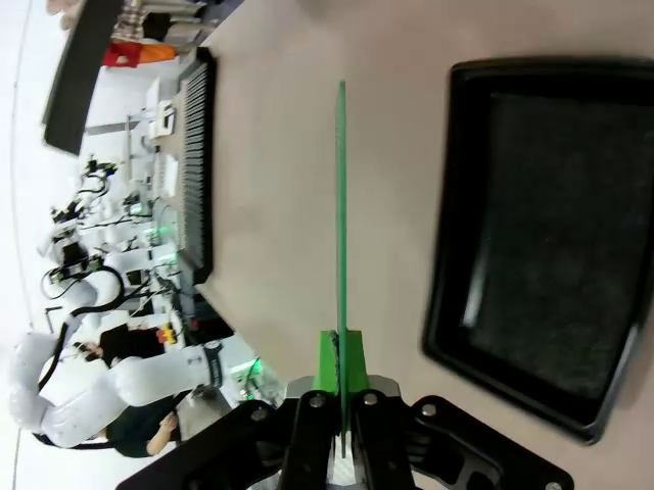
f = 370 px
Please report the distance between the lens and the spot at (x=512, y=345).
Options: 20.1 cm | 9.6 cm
20.1 cm
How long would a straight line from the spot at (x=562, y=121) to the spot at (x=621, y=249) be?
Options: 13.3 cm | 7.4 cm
7.4 cm
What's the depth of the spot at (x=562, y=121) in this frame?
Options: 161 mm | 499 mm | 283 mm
161 mm
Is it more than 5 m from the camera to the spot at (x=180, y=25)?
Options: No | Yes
No
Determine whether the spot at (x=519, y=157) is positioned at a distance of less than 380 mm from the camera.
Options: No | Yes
Yes
